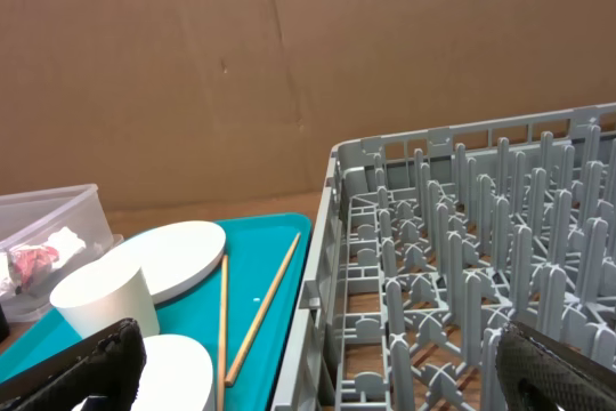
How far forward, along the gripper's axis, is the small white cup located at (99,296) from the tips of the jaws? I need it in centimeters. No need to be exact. 18 cm
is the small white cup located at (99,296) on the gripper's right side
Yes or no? no
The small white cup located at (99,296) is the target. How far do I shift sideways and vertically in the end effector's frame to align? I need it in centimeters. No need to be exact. 19 cm to the left; 13 cm down
